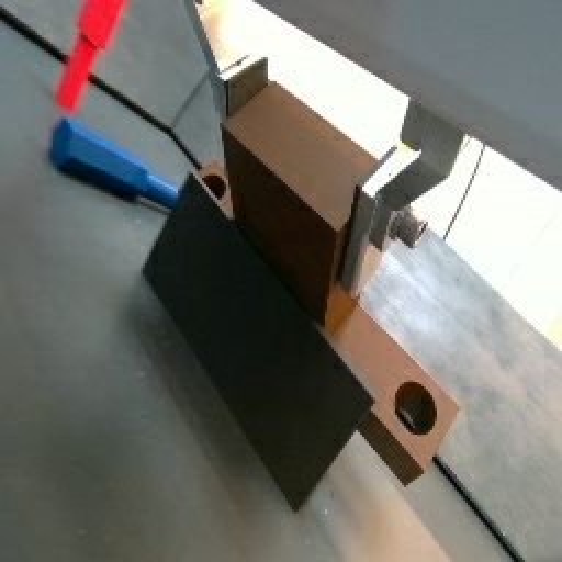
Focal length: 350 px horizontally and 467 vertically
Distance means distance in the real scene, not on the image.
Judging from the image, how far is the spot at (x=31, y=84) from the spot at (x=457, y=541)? 39.3 centimetres
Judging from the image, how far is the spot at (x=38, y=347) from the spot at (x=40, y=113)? 18.2 centimetres
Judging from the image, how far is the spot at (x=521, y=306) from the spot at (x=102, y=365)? 55.3 centimetres
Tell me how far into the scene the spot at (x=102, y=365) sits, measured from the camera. 12.1 centimetres
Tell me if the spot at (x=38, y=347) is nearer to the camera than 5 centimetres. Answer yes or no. no
